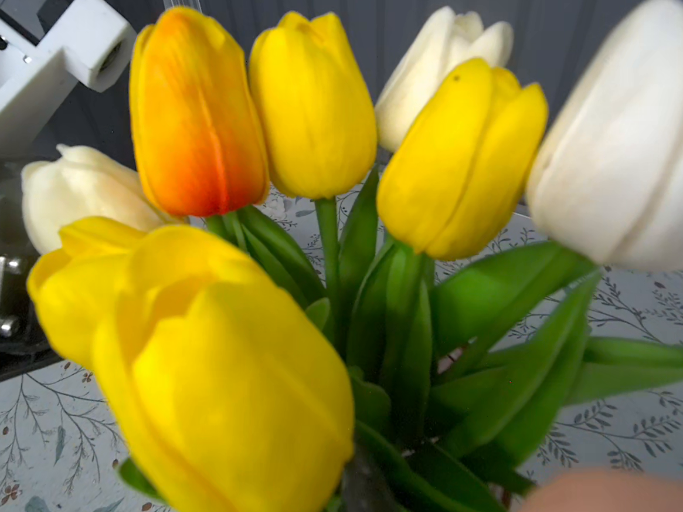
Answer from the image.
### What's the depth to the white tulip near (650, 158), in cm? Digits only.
6.5

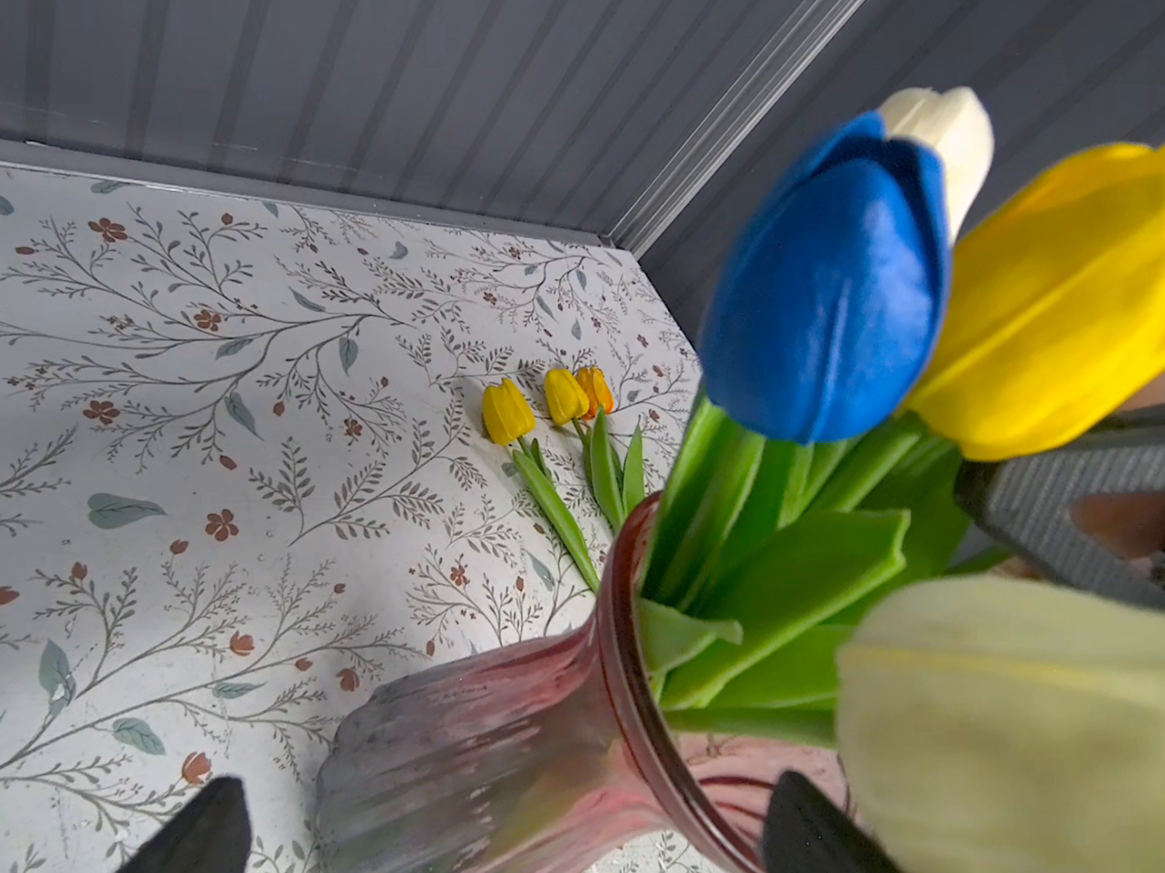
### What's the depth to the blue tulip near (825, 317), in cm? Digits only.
8.2

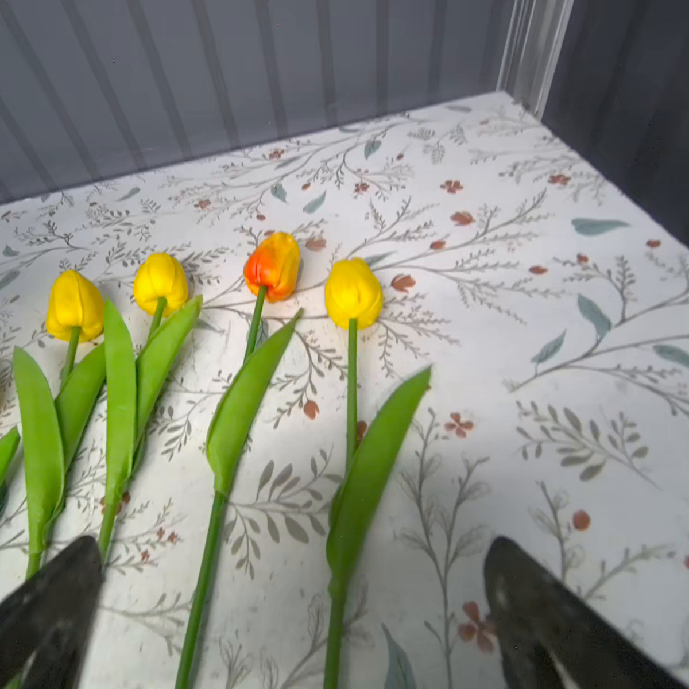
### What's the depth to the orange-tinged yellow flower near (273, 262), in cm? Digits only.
23.0

